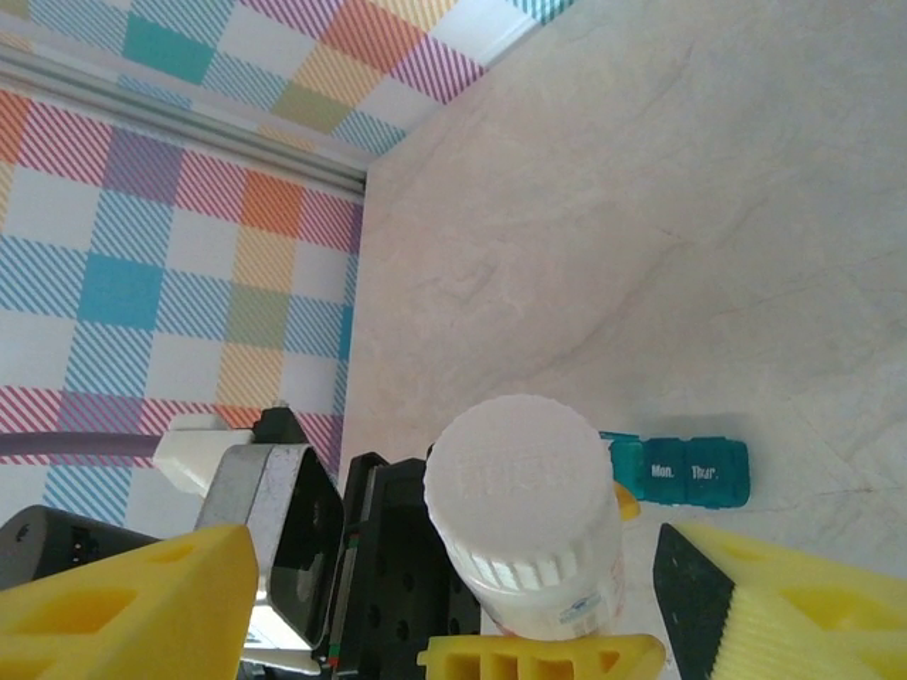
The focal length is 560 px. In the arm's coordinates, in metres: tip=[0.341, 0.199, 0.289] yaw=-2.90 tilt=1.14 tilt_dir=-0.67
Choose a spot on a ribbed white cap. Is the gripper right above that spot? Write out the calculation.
Ribbed white cap: at (522, 489)
Going straight down, the gripper lands at: (556, 549)
Gap right in the image ≈ -0.008 m
Gap up in the image ≈ 0.011 m
Image right, in the arm's axes = (cos(yaw), sin(yaw)) = (cos(-2.90), sin(-2.90)) = (-0.971, -0.239)
Image up, in the arm's axes = (-sin(yaw), cos(yaw)) = (0.239, -0.971)
Move = gap right × image right + gap up × image up = -0.008 × (-0.971, -0.239) + 0.011 × (0.239, -0.971) = (0.010, -0.009) m
Goal = tip + move = (0.341, 0.199) + (0.010, -0.009) = (0.351, 0.190) m
Length of the move = √(0.010² + (-0.009)²) = 0.013 m
Lined up (within 0.02 m)? 0.013 < 0.02, so yes
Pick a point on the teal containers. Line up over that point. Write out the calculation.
Teal containers: at (682, 472)
Going straight down, the gripper lands at: (556, 549)
Gap right in the image ≈ -0.112 m, after correcting for the viewing angle (in raw pixels, the point is right of the landing spot)
Gap up in the image ≈ 0.038 m
Image right, in the arm's axes = (cos(yaw), sin(yaw)) = (cos(-2.90), sin(-2.90)) = (-0.971, -0.239)
Image up, in the arm's axes = (-sin(yaw), cos(yaw)) = (0.239, -0.971)
Move = gap right × image right + gap up × image up = -0.112 × (-0.971, -0.239) + 0.038 × (0.239, -0.971) = (0.118, -0.010) m
Goal = tip + move = (0.341, 0.199) + (0.118, -0.010) = (0.459, 0.189) m
Length of the move = √(0.118² + (-0.010)²) = 0.118 m
Lined up already (within 0.02 m)? 0.118 ≥ 0.02, so no
